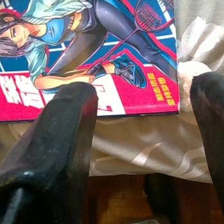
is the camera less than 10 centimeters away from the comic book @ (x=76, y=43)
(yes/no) no
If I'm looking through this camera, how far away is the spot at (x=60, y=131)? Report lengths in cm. 6.5 centimeters
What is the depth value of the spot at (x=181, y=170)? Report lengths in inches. 10.5 inches
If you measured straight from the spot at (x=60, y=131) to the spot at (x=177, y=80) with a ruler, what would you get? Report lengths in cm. 20.0 centimeters
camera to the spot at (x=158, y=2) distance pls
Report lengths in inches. 10.0 inches
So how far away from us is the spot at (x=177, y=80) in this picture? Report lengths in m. 0.246 meters
